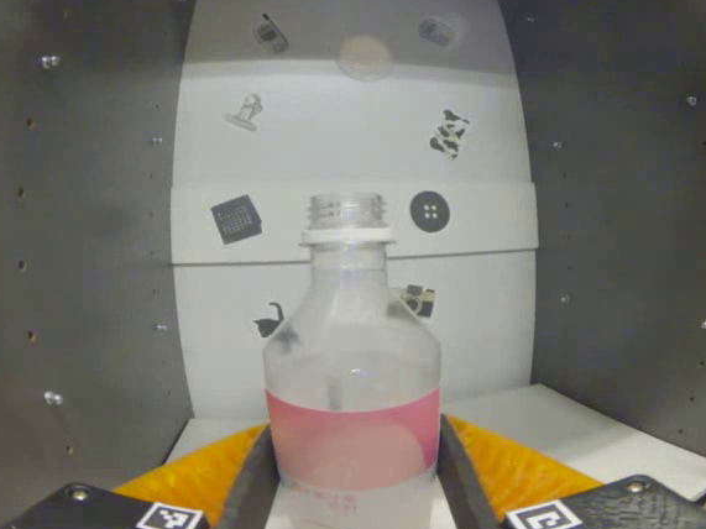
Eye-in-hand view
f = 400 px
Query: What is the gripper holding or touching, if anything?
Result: The gripper is holding a clear plastic bottle with a pink band.
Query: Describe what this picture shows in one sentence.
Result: A clear, capless bottle with a pink band stands between gripper fingers in front of a white panel decorated with small stickers, with dark walls on both sides.
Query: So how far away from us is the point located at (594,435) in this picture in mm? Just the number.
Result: 252
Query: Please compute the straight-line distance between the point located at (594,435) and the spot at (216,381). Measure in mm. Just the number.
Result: 337
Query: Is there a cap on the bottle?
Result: No, it has no cap.
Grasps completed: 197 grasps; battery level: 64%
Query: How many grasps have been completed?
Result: 197 grasps have been completed.
